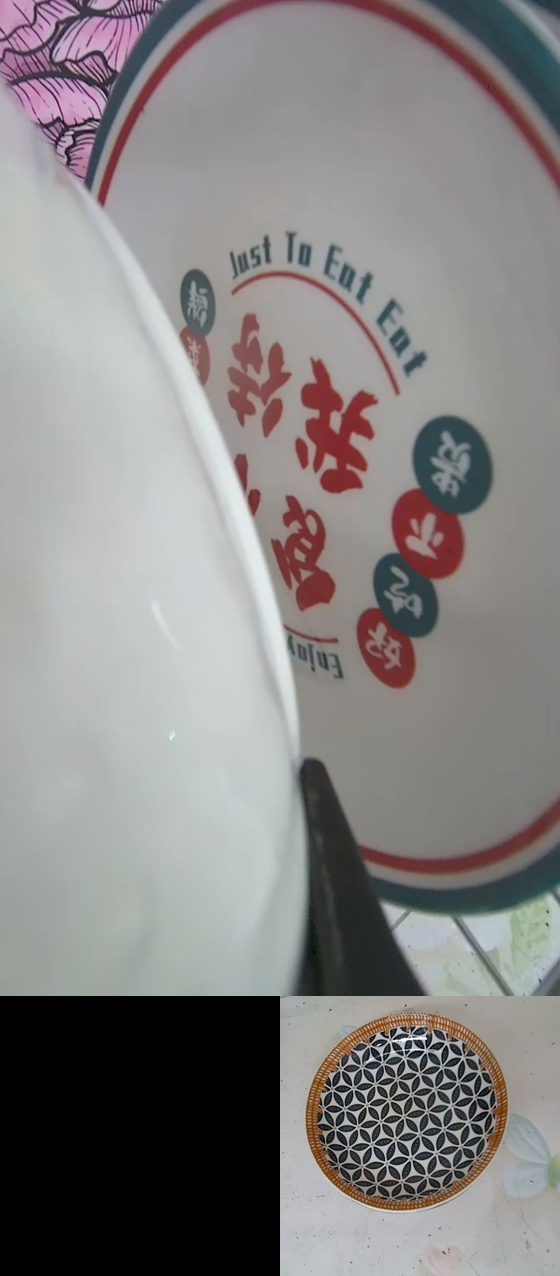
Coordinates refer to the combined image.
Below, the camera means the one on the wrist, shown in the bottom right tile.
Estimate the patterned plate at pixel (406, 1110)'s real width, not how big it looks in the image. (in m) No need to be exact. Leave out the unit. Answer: 0.20
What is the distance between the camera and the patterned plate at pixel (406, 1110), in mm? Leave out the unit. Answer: 305
